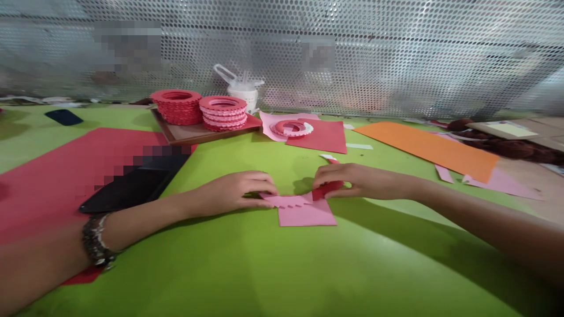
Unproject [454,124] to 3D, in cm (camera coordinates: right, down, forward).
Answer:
(65.6, -16.7, 51.9)

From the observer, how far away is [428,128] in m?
0.512

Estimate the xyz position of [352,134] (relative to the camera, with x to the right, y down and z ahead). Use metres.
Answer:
(0.224, -0.092, 0.415)

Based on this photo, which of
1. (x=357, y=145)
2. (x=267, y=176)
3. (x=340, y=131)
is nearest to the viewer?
(x=267, y=176)

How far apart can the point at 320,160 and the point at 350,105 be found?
436 mm

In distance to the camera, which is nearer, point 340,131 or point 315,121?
point 340,131

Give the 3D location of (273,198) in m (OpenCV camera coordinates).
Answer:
(-0.005, 0.080, 0.207)

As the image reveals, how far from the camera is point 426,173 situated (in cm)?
29.2

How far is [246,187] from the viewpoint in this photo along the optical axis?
0.174m

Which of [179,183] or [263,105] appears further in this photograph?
[263,105]

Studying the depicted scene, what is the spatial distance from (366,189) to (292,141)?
0.228m

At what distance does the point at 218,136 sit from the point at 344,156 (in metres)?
0.314

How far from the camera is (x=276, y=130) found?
1.279ft

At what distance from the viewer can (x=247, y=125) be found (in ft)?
1.309

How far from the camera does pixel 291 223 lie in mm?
180

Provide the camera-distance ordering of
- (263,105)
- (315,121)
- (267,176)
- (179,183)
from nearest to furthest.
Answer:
(267,176), (179,183), (315,121), (263,105)

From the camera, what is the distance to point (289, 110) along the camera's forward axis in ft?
1.862

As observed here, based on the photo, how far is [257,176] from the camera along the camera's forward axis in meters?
0.197

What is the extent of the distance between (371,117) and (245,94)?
1.661 ft

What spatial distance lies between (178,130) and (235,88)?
0.765 feet

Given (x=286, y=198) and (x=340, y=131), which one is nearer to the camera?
(x=286, y=198)

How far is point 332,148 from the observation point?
0.347 m

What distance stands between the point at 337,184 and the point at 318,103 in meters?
0.483
